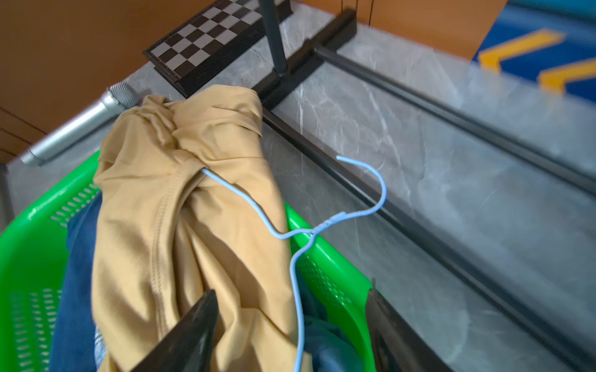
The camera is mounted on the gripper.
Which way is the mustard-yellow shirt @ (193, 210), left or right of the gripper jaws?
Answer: left
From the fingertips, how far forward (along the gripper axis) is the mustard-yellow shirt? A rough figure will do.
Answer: 10 cm
